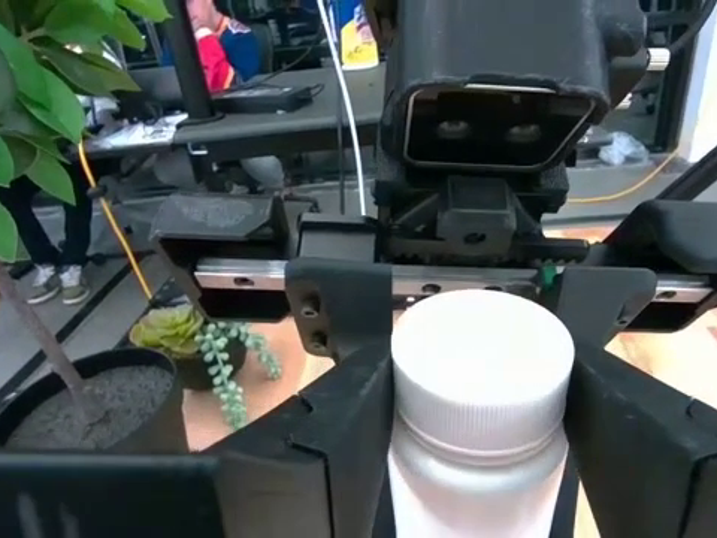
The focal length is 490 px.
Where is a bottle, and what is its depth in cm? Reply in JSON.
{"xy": [481, 344], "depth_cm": 9.5}
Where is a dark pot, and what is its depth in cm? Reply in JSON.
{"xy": [160, 435], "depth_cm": 33.0}
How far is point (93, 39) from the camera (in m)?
0.232
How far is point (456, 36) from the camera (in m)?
0.106
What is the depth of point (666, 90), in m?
3.151
